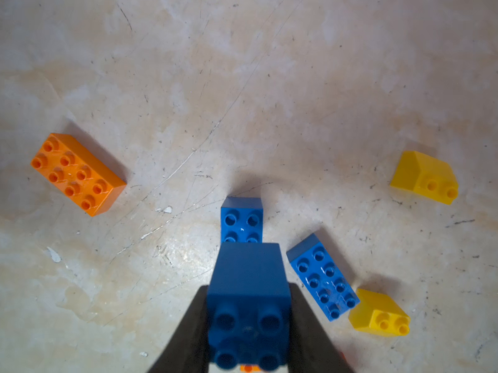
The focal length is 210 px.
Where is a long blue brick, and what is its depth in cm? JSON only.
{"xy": [319, 273], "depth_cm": 18.0}
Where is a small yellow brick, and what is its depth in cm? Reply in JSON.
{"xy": [377, 316], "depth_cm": 17.4}
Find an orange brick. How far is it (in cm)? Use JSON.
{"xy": [64, 161], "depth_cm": 17.0}
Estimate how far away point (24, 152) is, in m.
0.19
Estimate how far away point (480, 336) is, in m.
0.21
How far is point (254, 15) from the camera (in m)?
0.18
